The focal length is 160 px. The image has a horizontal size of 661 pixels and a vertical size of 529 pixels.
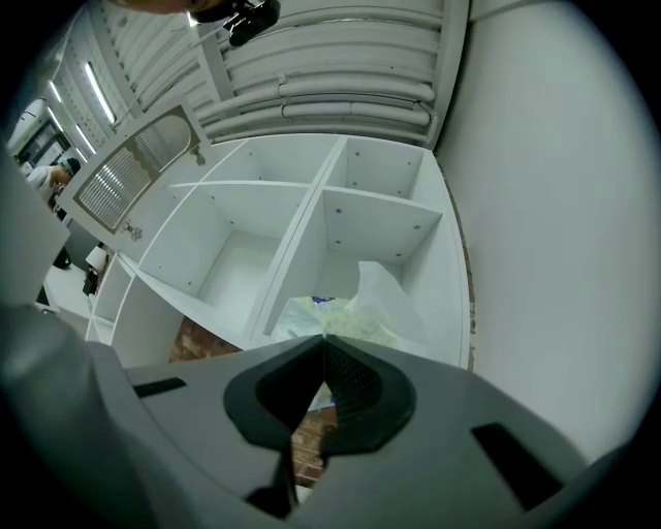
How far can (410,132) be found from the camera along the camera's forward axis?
80.7 cm

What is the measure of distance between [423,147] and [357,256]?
1.12m

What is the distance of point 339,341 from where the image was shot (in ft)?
0.32

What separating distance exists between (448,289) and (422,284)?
0.10 metres

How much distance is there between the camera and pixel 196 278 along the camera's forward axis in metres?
0.46

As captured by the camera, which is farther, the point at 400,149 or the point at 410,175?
the point at 410,175

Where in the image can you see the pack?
(356, 309)

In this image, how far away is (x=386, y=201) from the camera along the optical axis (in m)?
0.30

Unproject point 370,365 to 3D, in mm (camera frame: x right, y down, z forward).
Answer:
(21, 50, 65)

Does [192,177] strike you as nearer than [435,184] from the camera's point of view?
No

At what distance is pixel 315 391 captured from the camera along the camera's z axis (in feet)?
0.31

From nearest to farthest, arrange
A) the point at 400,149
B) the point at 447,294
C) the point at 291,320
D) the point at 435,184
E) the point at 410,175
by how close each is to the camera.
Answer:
the point at 291,320 → the point at 447,294 → the point at 435,184 → the point at 400,149 → the point at 410,175

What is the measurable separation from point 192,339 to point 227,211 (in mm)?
515

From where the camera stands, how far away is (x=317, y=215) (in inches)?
12.69

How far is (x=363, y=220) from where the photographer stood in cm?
36.3

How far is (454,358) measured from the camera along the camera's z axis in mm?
156

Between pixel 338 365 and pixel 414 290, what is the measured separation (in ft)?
1.08

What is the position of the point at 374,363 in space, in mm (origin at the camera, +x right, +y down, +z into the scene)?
(23, 51, 67)
